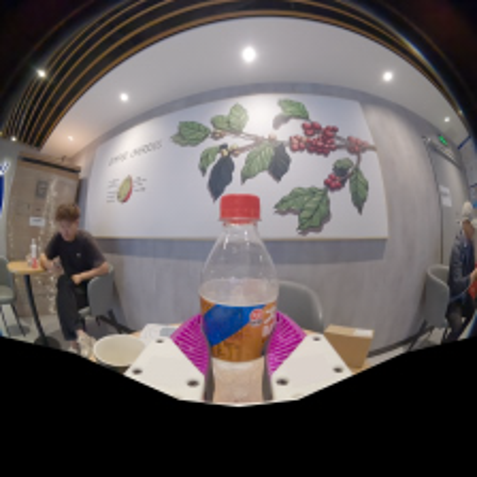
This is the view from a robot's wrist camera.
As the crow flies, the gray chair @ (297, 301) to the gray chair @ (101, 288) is 160 centimetres.
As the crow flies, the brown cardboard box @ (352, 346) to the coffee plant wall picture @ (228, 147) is 138 centimetres.
